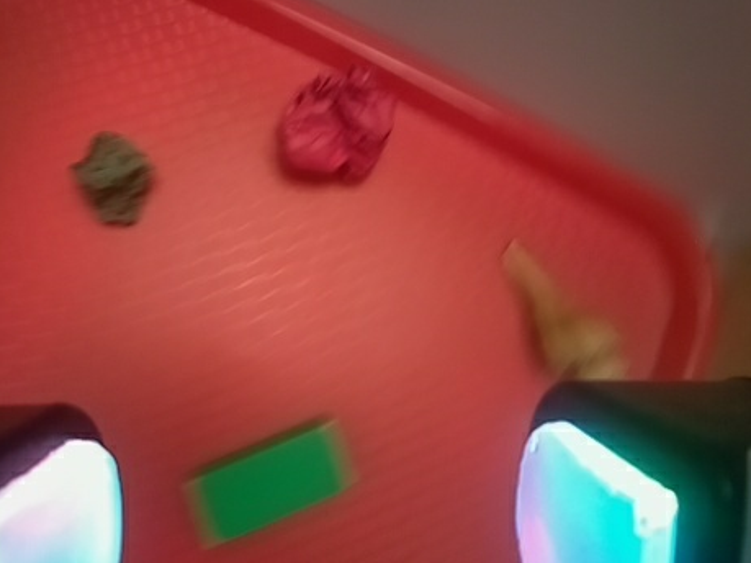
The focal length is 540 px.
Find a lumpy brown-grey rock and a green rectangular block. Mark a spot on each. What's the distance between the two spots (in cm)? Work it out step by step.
Lumpy brown-grey rock: pixel (115, 177), depth ≈ 25.1 cm
Green rectangular block: pixel (270, 483), depth ≈ 24.3 cm
Difference across the image ≈ 15.8 cm
Depth difference = 25.1 - 24.3 = 0.8 cm
Distance = √(difference across the image² + depth difference²) = √(15.8² + 0.8²) = 15.8 cm
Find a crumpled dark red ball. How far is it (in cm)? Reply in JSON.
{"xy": [332, 128], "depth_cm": 27.0}
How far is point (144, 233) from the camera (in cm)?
25.6
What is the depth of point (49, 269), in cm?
24.5
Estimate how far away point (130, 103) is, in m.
0.265
